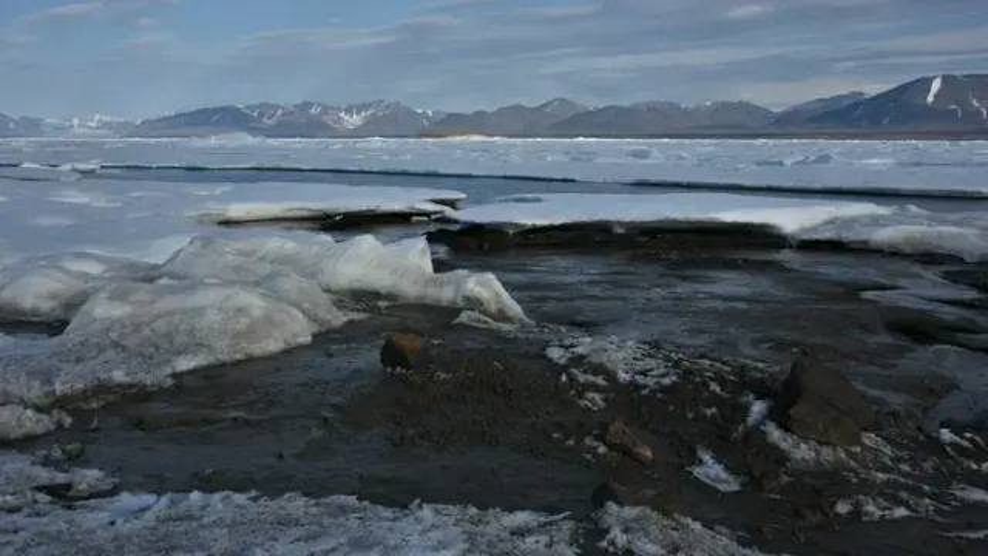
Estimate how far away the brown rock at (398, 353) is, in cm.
623.8
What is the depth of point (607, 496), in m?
4.203
